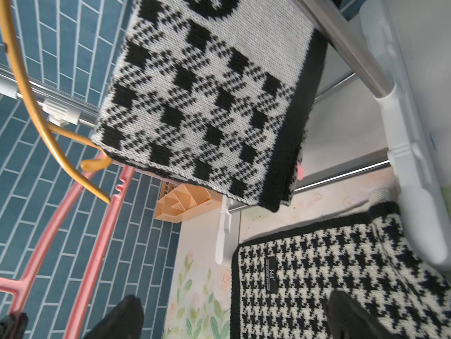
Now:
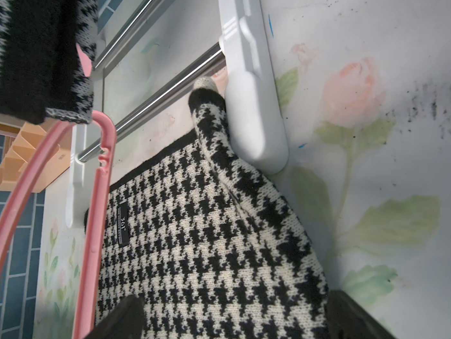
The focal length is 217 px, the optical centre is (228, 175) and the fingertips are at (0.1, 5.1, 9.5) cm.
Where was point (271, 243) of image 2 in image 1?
out of view
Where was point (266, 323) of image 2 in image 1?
out of view
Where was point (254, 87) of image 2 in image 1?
[432, 202]
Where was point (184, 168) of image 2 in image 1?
[341, 245]
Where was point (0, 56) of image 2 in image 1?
[265, 174]
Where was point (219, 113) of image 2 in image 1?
[400, 220]
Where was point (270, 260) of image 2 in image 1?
out of view
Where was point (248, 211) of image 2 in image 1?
[430, 306]
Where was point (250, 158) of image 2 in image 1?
[431, 262]
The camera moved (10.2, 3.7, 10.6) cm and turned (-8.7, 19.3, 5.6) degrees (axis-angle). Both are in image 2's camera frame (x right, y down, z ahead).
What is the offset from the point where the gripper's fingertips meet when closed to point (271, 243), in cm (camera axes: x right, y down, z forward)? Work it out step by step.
In image 1: out of view, so can't triangulate
Depth ≈ 15.3 cm
Right of the camera ≈ 3.1 cm
Down from the camera ≈ 4.4 cm
From the fingertips = (right, down, depth) - fingertips = (3.1, 4.4, 15.3) - (0.1, 5.1, 9.5) = (3.0, -0.7, 5.8) cm
Would closing now pinch that exact spot? no
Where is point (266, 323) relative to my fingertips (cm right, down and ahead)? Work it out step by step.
In image 1: out of view, so can't triangulate
Depth ≈ 16.3 cm
Right of the camera ≈ 2.8 cm
Down from the camera ≈ 10.3 cm
From the fingertips = (right, down, depth) - fingertips = (2.8, 10.3, 16.3) - (0.1, 5.1, 9.5) = (2.7, 5.2, 6.8) cm
Would closing now pinch that exact spot? no
